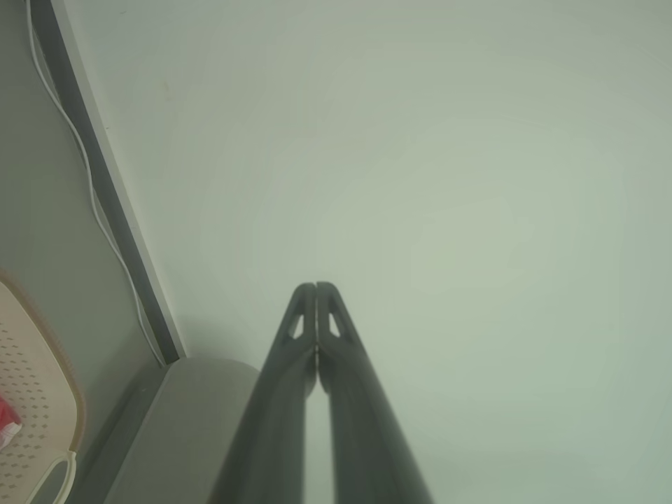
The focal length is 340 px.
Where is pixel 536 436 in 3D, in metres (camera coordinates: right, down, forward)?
(0.638, 0.585, 1.047)

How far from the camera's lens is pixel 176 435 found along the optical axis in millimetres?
603

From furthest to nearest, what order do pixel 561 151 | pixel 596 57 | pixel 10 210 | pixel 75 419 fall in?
pixel 561 151, pixel 596 57, pixel 10 210, pixel 75 419

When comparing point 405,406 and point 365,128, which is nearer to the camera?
point 365,128

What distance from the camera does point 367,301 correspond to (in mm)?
840

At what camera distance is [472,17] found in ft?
1.858

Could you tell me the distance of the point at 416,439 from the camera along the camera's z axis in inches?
42.48

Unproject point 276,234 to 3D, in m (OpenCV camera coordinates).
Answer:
(-0.130, -0.040, 0.758)

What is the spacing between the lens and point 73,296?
0.620 metres

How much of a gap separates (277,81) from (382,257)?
1.375ft

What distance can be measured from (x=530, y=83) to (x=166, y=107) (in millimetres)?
666

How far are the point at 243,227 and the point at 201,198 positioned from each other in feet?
0.346

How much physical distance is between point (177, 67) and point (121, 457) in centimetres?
71.8

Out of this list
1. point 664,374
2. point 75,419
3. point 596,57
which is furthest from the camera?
point 664,374

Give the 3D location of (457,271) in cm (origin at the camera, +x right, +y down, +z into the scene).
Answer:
(28.3, 4.5, 79.6)

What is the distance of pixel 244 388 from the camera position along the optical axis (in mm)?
705

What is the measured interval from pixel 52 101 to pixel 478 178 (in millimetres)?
828

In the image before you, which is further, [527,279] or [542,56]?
[527,279]

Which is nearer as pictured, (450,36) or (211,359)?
(450,36)

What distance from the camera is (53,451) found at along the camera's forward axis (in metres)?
0.399

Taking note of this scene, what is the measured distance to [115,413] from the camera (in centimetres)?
70.4

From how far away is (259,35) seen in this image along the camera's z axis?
1.911 feet

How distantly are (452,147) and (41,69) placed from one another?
0.768 metres
